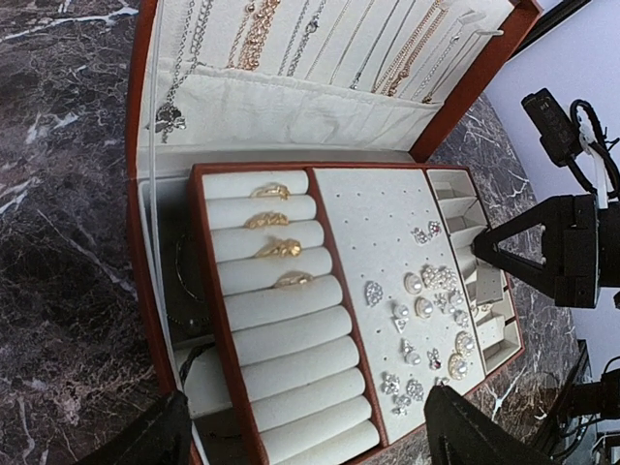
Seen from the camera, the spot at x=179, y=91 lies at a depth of 14.0 cm.
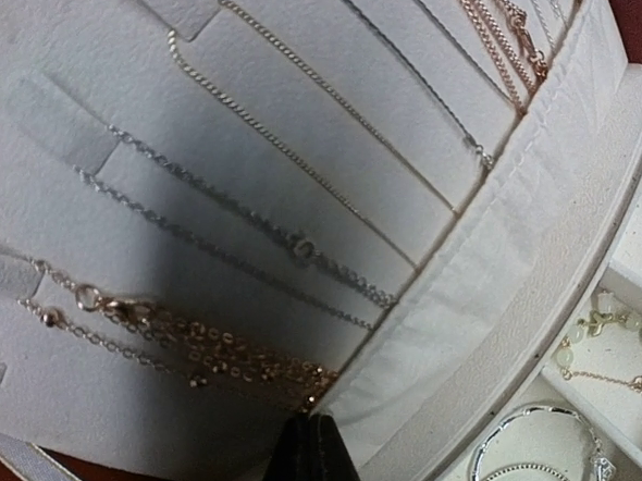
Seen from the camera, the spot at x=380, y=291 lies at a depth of 8.6 cm.
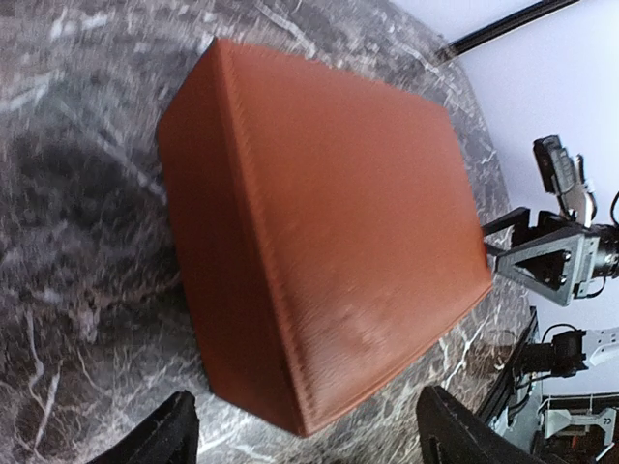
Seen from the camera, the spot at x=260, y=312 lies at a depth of 12.2 cm.
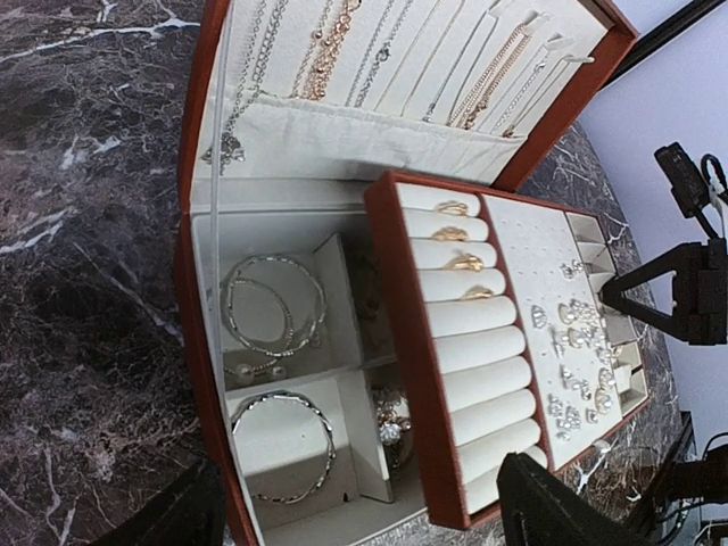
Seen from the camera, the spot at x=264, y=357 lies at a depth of 22.4 cm.
